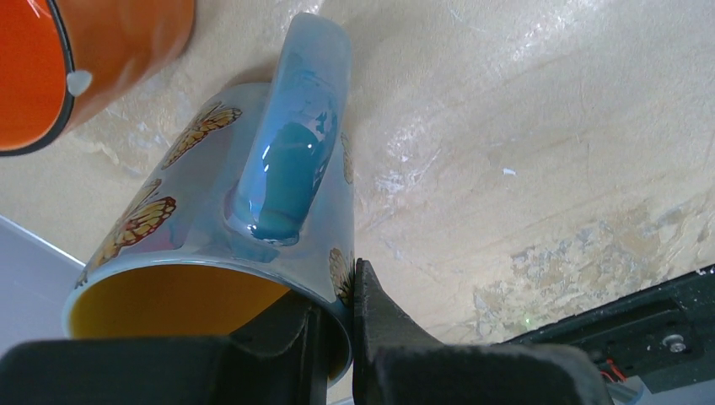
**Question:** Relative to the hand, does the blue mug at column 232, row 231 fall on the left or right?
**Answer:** left

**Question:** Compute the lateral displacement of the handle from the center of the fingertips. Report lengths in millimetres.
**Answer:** 7 to the left

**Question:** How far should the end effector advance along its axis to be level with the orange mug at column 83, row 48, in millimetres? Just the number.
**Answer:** 17

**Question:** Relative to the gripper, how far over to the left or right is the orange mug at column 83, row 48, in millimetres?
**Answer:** 69 to the left

